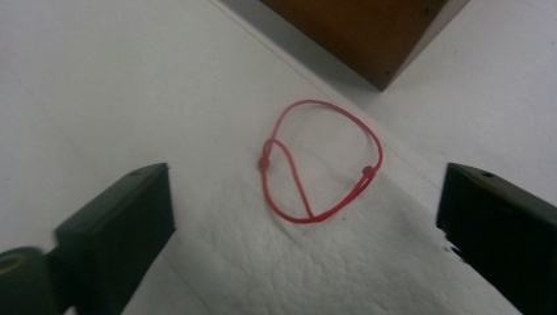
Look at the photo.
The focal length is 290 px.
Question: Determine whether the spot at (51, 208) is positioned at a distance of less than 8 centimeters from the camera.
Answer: No.

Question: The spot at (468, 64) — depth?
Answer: About 13.2 centimeters.

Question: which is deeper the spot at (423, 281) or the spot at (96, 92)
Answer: The spot at (96, 92).

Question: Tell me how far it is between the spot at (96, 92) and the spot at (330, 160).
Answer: About 10.9 centimeters.

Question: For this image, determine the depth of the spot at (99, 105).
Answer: About 12.6 centimeters.

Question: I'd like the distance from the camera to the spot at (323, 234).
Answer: About 10.9 centimeters.

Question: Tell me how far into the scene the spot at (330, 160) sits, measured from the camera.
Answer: About 11.8 centimeters.

